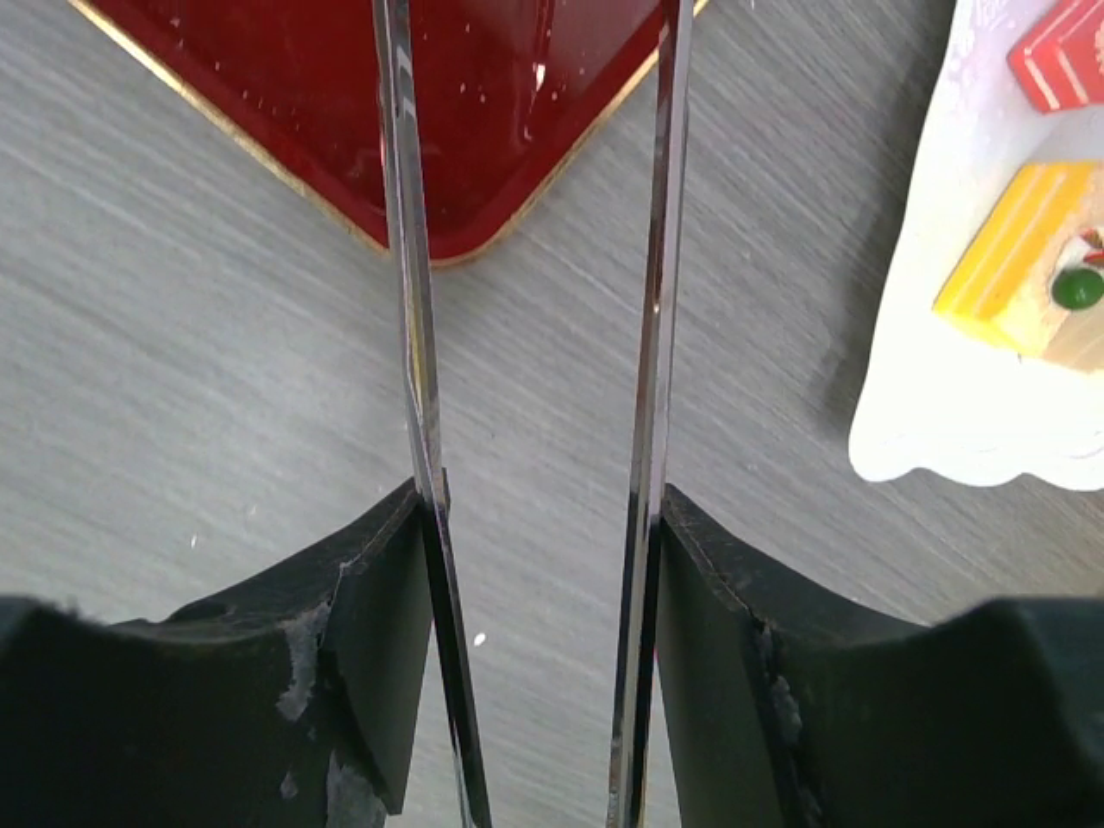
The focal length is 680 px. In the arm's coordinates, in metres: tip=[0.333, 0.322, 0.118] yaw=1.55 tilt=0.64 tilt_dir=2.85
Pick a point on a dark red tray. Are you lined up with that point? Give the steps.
Dark red tray: at (520, 76)
Spot straight below the gripper: (492, 392)
Error right in the picture ≈ 0.009 m
Error up in the picture ≈ 0.103 m
Picture right, in the arm's axes = (cos(yaw), sin(yaw)) = (cos(1.55), sin(1.55)) = (0.021, 1.000)
Picture up, in the arm's axes = (-sin(yaw), cos(yaw)) = (-1.000, 0.021)
Move = error right · picture right + error up · picture up = 0.009 · (0.021, 1.000) + 0.103 · (-1.000, 0.021) = (-0.103, 0.011) m
Goal = tip + move = (0.333, 0.322) + (-0.103, 0.011) = (0.230, 0.333) m
Distance to move = √((-0.103)² + 0.011²) = 0.104 m
Lined up (within 0.02 m)? 0.104 ≥ 0.02, so no
